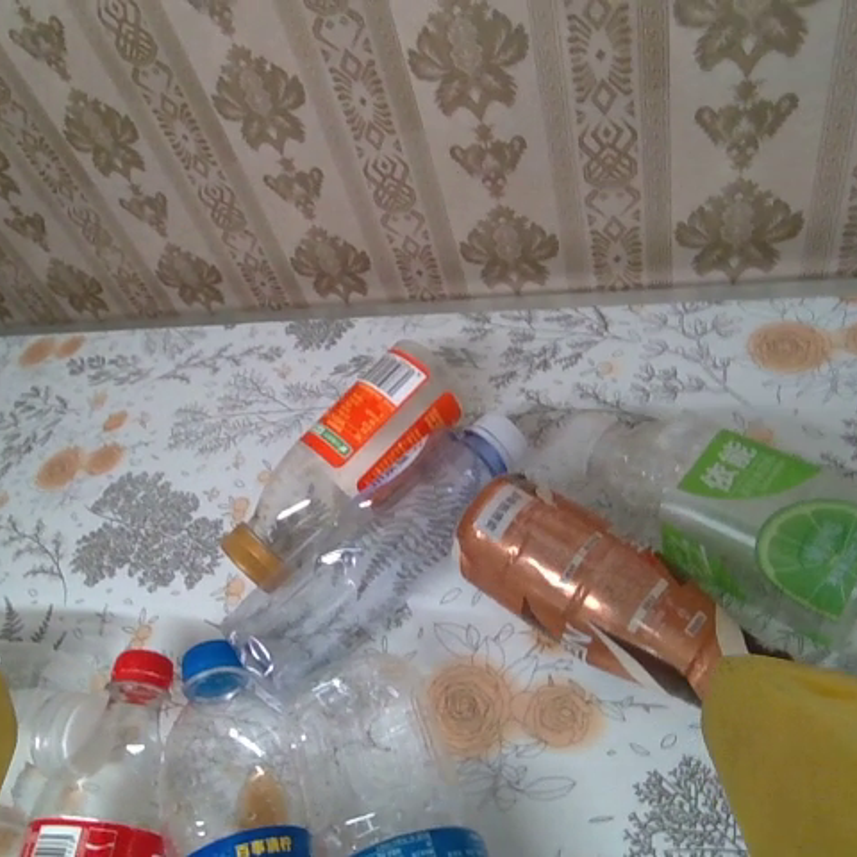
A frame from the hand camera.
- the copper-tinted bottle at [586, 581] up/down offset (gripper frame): 104 mm down
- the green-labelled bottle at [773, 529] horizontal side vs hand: right
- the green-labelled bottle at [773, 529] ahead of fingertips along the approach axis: 156 mm
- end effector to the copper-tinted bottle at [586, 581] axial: 159 mm
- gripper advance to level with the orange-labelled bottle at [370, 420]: 273 mm
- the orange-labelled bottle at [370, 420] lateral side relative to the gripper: right
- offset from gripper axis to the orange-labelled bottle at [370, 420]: 12 mm to the right, then 84 mm down
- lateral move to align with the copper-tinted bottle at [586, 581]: 96 mm to the right
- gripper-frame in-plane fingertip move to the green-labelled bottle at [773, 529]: 165 mm to the right, then 78 mm down
